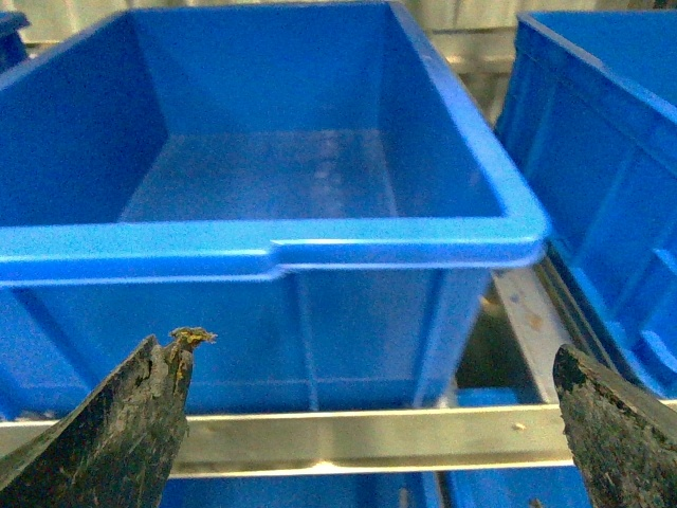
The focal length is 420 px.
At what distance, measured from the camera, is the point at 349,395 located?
0.27 meters

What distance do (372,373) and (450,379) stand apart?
49mm

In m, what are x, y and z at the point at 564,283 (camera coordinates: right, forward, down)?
(0.203, 0.377, 0.022)

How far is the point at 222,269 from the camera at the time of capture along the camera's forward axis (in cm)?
16.1

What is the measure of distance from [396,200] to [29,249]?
1.211 feet

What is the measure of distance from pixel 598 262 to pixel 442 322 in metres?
0.22

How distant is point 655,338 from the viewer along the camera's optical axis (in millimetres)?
294

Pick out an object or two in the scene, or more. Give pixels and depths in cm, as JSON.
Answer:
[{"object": "empty blue box", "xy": [264, 249], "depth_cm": 15.9}]

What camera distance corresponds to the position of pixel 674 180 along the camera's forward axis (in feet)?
0.89

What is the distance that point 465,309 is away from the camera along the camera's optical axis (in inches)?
8.10

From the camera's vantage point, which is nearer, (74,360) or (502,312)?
(74,360)

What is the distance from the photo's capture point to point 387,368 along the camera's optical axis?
0.25m

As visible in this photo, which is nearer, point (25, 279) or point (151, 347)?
point (151, 347)

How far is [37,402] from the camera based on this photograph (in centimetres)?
25.8

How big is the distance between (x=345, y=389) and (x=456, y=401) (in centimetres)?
7.6

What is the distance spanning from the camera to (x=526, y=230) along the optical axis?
0.543 feet

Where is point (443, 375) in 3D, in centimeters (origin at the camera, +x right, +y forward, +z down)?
(6.3, 25.2, 7.0)

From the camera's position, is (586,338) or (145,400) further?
(586,338)
